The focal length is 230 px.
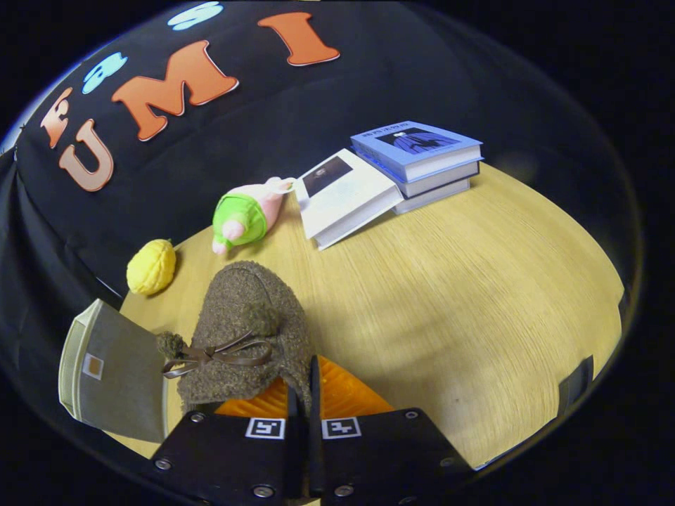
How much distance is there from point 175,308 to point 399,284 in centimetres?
45.8

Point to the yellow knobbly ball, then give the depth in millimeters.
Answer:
(151,267), 431 millimeters

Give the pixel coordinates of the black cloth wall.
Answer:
(271, 119)

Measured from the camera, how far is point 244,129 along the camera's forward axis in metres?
0.523

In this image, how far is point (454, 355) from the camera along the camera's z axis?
19.2cm

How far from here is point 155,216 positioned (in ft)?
2.059

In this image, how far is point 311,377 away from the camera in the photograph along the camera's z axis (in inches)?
4.30

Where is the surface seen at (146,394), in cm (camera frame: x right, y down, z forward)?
(-28.0, 24.9, 18.9)

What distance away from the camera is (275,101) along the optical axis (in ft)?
1.596

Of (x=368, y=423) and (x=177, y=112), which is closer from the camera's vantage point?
(x=368, y=423)

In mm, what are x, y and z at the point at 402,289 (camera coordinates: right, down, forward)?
(81, 51, 275)

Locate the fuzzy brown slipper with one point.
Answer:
[246, 330]

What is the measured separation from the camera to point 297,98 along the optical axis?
0.492m

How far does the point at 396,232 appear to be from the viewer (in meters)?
0.343

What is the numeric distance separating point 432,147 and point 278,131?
0.441 meters

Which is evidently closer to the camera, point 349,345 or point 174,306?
point 349,345

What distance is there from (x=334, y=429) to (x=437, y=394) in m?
0.170

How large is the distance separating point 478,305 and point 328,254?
0.230 metres

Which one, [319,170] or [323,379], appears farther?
[319,170]

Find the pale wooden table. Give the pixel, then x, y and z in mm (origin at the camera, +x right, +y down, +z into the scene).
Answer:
(446, 295), at (130, 55, 247)

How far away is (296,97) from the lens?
490 millimetres
